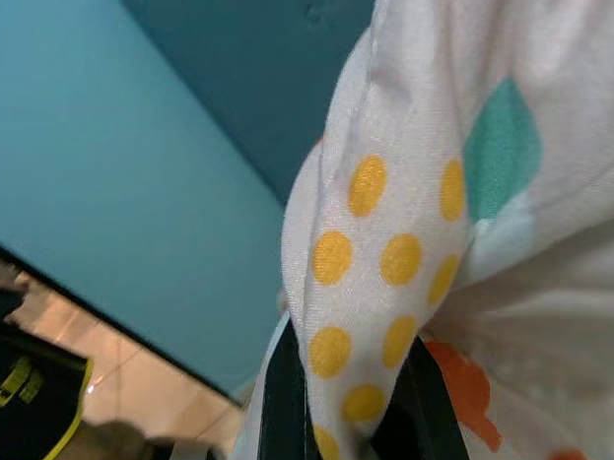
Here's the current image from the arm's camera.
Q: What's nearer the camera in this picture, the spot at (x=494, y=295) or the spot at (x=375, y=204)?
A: The spot at (x=375, y=204)
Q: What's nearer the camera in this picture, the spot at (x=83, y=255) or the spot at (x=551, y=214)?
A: The spot at (x=551, y=214)
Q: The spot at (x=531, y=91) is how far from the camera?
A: 6.7 centimetres
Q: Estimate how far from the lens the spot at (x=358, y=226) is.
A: 6.1 centimetres
